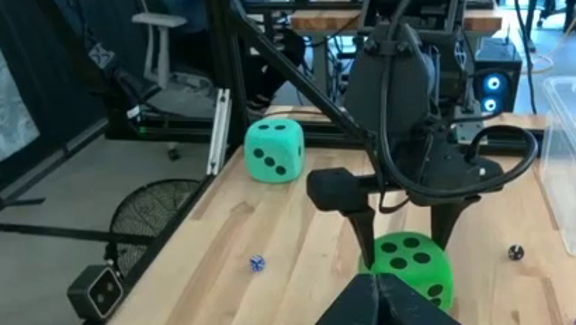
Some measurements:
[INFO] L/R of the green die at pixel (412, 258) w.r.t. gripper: right
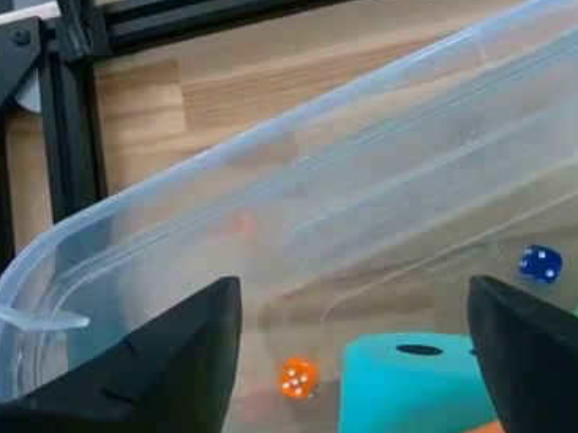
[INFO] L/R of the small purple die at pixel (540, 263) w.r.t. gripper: right
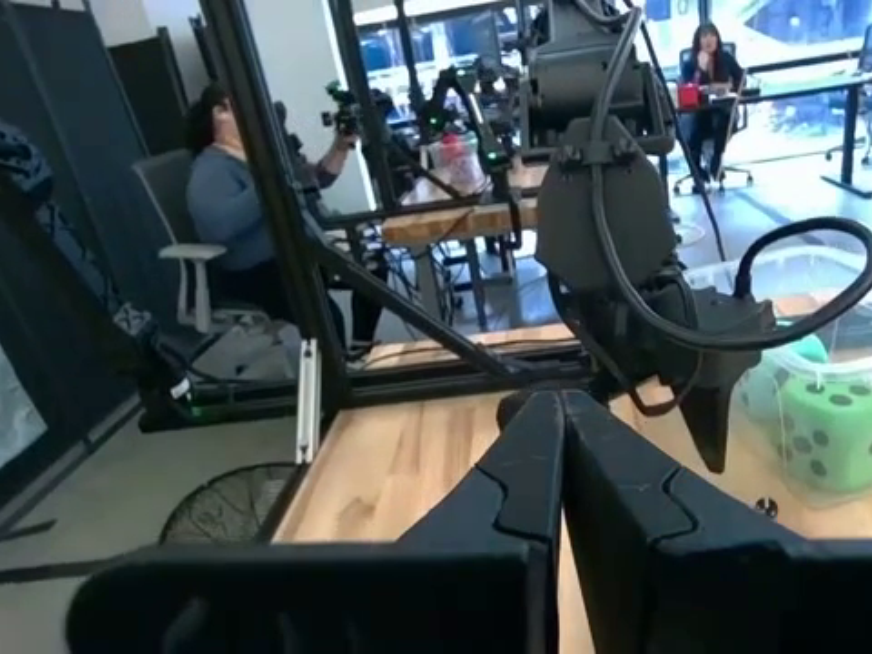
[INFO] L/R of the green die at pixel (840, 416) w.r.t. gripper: right
